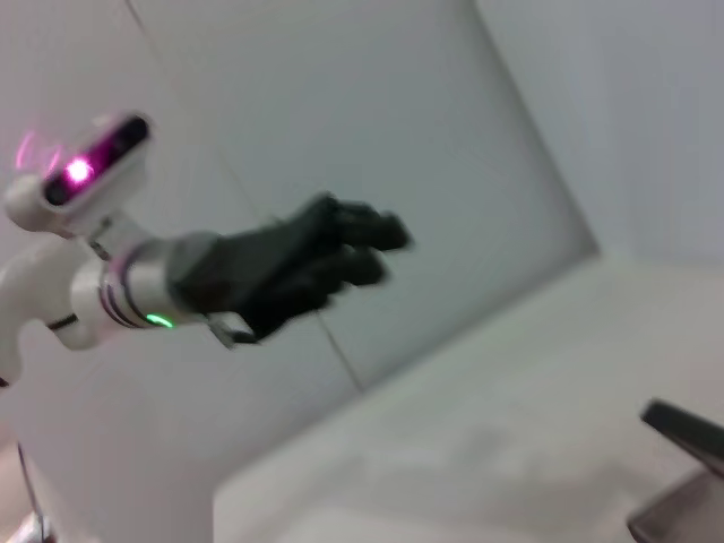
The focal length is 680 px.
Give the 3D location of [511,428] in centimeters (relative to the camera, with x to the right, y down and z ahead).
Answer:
(13.0, 14.2, 62.9)

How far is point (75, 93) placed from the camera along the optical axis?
74.8cm

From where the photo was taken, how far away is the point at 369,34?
0.793 metres

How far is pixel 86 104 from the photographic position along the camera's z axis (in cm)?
75.1

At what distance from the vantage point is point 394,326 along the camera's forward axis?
85.0 centimetres

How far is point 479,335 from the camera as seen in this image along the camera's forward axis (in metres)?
0.874

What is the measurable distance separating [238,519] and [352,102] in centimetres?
47.8

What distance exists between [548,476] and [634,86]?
1.308 ft

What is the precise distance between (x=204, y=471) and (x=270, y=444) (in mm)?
85

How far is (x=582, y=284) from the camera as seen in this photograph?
0.885 m

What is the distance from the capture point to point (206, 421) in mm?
824

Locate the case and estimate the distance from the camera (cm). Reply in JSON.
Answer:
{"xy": [684, 434], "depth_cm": 38.1}

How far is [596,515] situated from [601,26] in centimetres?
46.8

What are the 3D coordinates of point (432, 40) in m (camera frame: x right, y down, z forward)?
(0.074, -0.274, 0.808)

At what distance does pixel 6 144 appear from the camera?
0.741m
